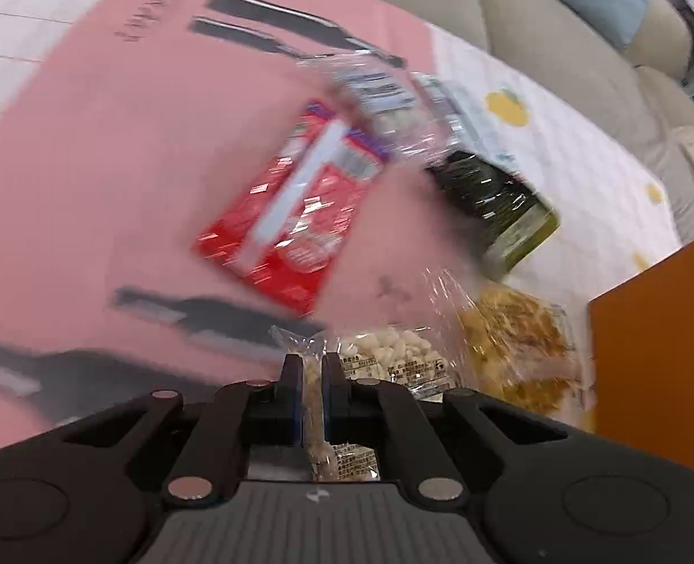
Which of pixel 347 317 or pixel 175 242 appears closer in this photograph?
pixel 175 242

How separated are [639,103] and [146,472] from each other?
3.148 ft

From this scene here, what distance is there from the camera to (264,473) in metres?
0.164

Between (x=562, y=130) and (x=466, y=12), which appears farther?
(x=466, y=12)

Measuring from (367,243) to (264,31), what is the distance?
0.188m

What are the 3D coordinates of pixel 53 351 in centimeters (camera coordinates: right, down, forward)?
(-12.0, 3.0, 14.5)

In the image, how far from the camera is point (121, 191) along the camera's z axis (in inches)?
7.30

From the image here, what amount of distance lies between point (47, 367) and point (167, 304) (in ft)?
0.201

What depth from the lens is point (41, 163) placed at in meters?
0.170

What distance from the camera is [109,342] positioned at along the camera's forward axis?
0.518ft

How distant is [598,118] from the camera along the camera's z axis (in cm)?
52.9

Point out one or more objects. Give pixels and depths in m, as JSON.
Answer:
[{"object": "dark green pack", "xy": [492, 202], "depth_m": 0.266}, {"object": "tablecloth", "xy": [74, 156], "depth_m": 0.180}, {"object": "red sachet", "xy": [297, 219], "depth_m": 0.213}]

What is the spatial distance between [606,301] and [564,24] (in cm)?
68.1

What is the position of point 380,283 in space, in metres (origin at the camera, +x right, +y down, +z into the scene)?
(0.018, 0.001, 0.229)

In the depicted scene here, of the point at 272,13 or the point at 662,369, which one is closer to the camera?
the point at 662,369

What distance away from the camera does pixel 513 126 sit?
0.374 meters

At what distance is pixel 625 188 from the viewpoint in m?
0.458

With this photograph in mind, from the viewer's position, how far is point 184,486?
0.060 metres
